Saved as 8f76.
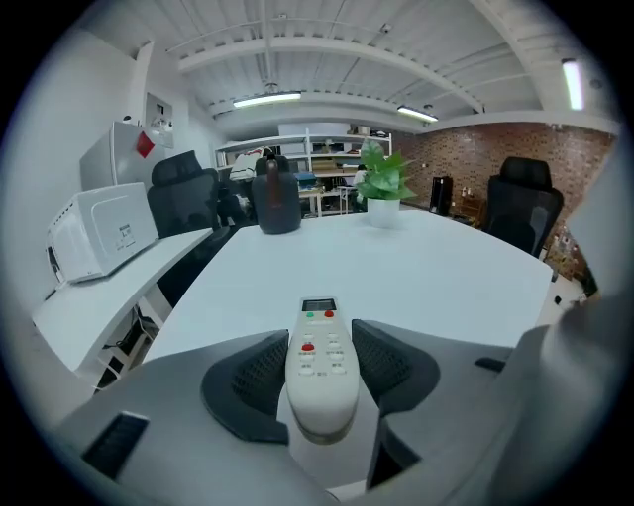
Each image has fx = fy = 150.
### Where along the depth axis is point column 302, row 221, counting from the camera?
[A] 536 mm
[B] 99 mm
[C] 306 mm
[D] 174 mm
A

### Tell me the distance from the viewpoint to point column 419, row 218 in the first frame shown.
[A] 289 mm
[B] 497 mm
B

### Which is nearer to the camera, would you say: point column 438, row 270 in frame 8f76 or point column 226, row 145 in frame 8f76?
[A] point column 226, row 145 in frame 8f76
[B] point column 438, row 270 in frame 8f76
B

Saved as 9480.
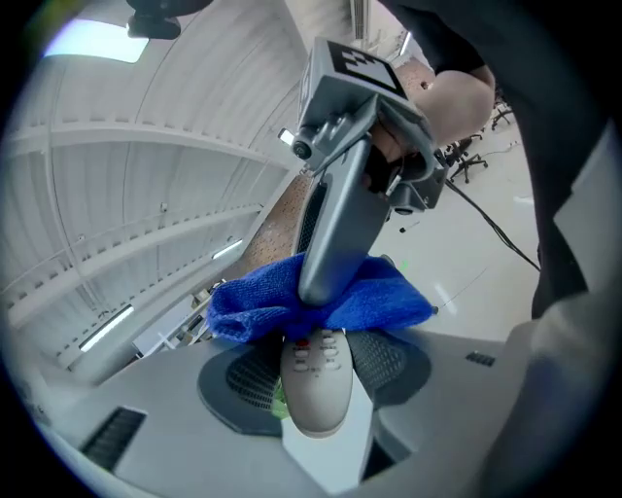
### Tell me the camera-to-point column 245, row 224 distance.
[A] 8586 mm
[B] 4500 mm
B

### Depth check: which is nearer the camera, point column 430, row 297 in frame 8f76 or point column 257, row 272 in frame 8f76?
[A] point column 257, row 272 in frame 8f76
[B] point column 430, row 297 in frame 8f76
B

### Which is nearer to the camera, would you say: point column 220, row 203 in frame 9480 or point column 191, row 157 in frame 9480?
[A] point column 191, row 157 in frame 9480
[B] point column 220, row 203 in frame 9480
A

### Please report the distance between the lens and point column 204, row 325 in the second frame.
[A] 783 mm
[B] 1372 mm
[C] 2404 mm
C

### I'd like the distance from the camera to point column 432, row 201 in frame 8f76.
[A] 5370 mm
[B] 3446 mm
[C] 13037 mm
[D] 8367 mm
B

